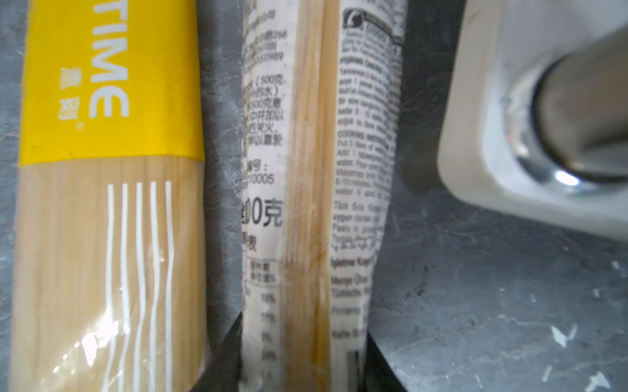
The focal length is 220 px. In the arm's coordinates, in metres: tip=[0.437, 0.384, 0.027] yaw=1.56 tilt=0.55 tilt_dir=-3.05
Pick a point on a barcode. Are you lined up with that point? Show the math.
Barcode: pixel (354, 364)
Spot straight below the gripper: (299, 307)
Offset right in the image ≈ 0.017 m
Offset up in the image ≈ 0.005 m (measured in the arm's xy plane; from this camera angle, the point appears below the landing spot)
Image right, in the arm's axes = (cos(yaw), sin(yaw)) = (cos(1.56), sin(1.56)) = (0.011, 1.000)
Image up, in the arm's axes = (-sin(yaw), cos(yaw)) = (-1.000, 0.011)
Move = offset right * image right + offset up * image up = 0.017 * (0.011, 1.000) + 0.005 * (-1.000, 0.011) = (-0.005, 0.017) m
New position = tip + move = (0.437, 0.384) + (-0.005, 0.017) = (0.432, 0.401) m
Distance to move = sqrt((-0.005)^2 + 0.017^2) = 0.018 m
Lined up (within 0.02 m)? 0.018 < 0.02, so yes
